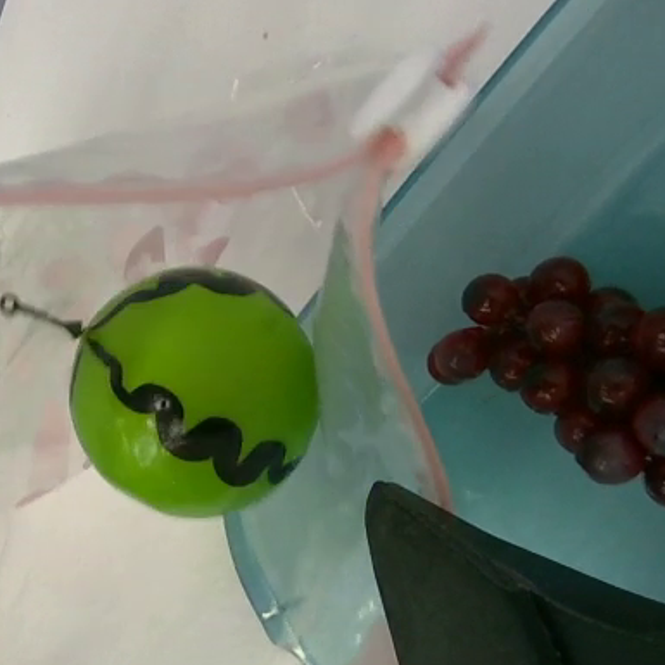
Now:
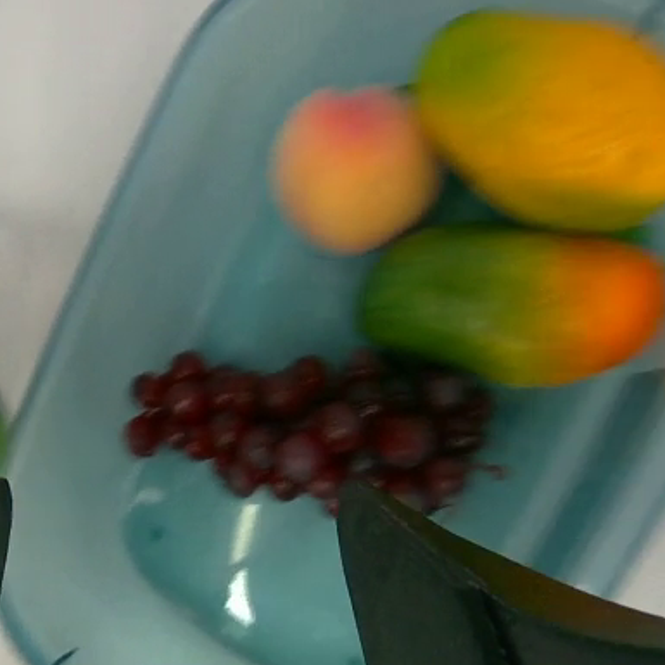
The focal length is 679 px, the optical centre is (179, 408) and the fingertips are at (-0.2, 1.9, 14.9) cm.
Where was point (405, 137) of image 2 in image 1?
out of view
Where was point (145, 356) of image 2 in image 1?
[498, 252]
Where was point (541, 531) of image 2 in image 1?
out of view
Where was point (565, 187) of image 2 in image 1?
out of view
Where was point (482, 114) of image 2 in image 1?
out of view
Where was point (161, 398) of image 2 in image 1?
[506, 314]
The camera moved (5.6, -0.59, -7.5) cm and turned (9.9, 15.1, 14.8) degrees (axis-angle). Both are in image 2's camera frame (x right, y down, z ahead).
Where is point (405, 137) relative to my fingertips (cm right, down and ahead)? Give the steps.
Match in image 1: out of view, so can't triangulate
Depth ≈ 28.3 cm
Right of the camera = (x − centre x) × depth ÷ focal length = (405 − 179) × 28.3 ÷ 679 = 9.4 cm
Down from the camera = (y − centre y) × depth ÷ focal length = (137 − 408) × 28.3 ÷ 679 = -11.3 cm
Offset = (right, down, depth) − fingertips = (9.4, -11.3, 28.3) − (-0.2, 1.9, 14.9) = (9.6, -13.2, 13.4) cm
If I closed now, would that point be between the fingertips? no
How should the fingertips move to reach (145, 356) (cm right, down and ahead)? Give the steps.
Match in image 1: (498, 252)
Lens distortion: small
With the camera's turn undone = (498, 252) rotated by (-9.9, -15.1, -14.8) degrees = (265, 332)
Disparity in x = 265 − 145 = 120 px
Pixels from centre = 265 − 179 = 86 px
Depth = (focal length × move right − pixels from centre × move ahead) ÷ disparity = (679 × 5.6 − 86 × (-7.5)) ÷ 120 = (3802.4 − (-645)) ÷ 120 = 4447.4 ÷ 120 = 37.1 cm
Right of the camera = (x − centre x) × depth ÷ focal length = (145 − 179) × 37.1 ÷ 679 = -1.9 cm
Down from the camera = (y − centre y) × depth ÷ focal length = (356 − 408) × 37.1 ÷ 679 = -2.8 cm
Offset = (right, down, depth) − fingertips = (-1.9, -2.8, 37.1) − (-0.2, 1.9, 14.9) = (-1.7, -4.7, 22.2) cm
If I closed now, would that point be between the fingertips? no
